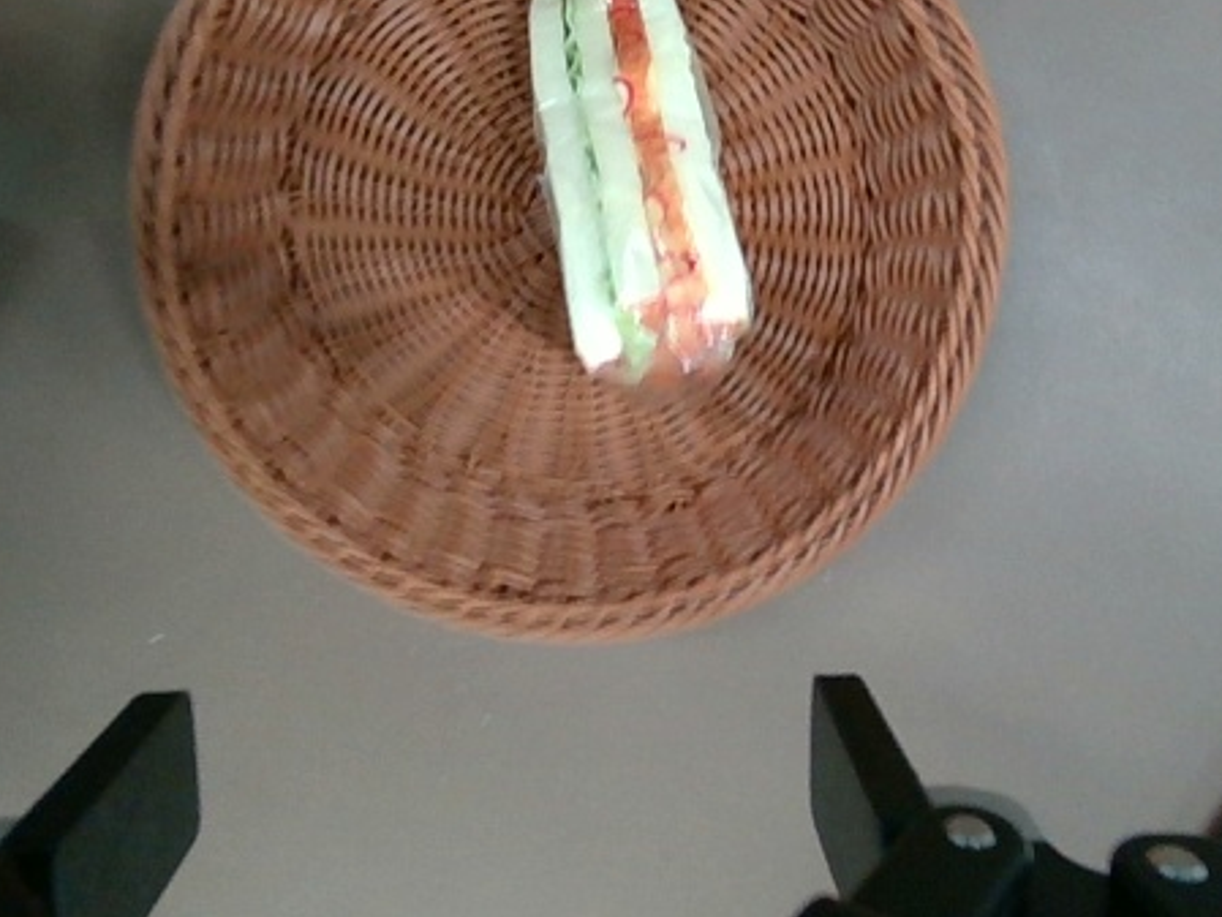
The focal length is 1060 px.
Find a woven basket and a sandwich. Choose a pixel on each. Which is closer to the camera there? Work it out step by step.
Woven basket: pixel (327, 341), depth ≈ 40.0 cm
Sandwich: pixel (638, 164), depth ≈ 30.1 cm
Comparison: 30.1 < 40.0
Closer: sandwich
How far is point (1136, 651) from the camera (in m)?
0.450
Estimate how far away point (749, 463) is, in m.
0.408
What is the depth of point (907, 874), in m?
0.099
